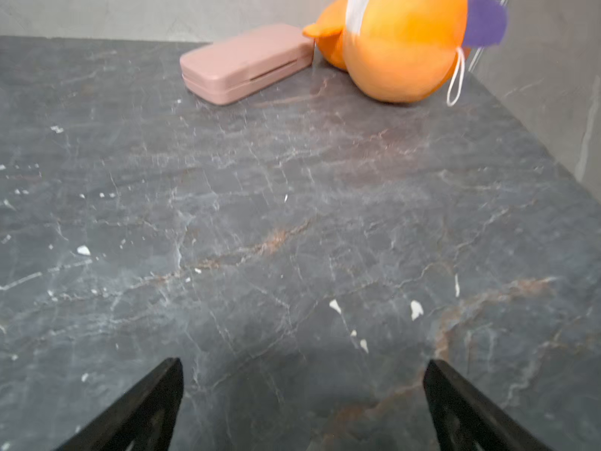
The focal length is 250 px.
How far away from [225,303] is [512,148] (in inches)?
11.78

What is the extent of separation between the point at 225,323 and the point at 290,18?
423mm

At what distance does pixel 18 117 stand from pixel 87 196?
0.476 feet

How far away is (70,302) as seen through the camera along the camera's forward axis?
5.79 inches

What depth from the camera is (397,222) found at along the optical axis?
0.188 m

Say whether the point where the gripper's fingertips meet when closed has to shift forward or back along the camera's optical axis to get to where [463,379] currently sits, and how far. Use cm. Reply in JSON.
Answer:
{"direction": "back", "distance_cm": 1.8}

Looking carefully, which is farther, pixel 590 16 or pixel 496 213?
pixel 590 16

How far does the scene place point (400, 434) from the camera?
0.115 meters

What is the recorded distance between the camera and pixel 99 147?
228 millimetres

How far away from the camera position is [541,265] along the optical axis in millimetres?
169

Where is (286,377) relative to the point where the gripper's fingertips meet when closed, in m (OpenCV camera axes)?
(-0.011, 0.020, 0.033)

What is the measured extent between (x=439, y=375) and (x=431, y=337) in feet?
0.206

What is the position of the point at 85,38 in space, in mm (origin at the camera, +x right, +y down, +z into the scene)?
(-301, -245, 367)

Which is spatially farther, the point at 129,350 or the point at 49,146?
the point at 49,146

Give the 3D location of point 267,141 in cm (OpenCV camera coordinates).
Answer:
(-3.1, -7.3, 24.0)

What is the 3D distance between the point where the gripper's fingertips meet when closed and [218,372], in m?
0.059

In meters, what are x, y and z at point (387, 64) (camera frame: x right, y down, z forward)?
(0.080, -0.137, 0.229)

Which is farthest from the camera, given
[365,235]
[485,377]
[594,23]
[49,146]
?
[594,23]

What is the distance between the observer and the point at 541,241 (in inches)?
7.15

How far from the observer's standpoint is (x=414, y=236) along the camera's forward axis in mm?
181

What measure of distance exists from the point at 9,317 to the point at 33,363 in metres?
0.033

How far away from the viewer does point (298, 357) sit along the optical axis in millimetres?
133

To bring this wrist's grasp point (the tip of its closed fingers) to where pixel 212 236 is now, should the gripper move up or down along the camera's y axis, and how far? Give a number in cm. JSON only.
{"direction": "up", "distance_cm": 4.4}

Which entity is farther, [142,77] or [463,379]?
[142,77]

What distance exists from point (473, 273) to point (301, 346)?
12.2cm

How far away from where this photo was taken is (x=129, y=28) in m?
0.387

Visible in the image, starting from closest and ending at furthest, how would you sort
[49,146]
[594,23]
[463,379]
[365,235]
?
1. [463,379]
2. [365,235]
3. [49,146]
4. [594,23]
